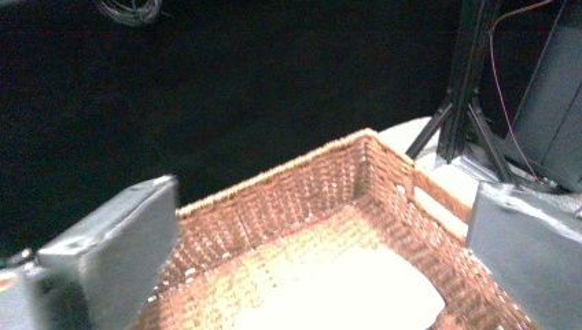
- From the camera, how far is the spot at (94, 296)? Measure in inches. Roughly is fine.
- 2 inches
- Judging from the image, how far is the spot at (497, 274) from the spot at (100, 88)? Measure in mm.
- 902 millimeters
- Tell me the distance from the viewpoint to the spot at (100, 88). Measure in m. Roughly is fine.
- 0.76 meters
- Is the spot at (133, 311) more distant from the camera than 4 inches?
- no
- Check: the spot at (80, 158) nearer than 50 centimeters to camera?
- no
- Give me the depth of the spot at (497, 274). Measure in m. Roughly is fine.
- 0.07 meters
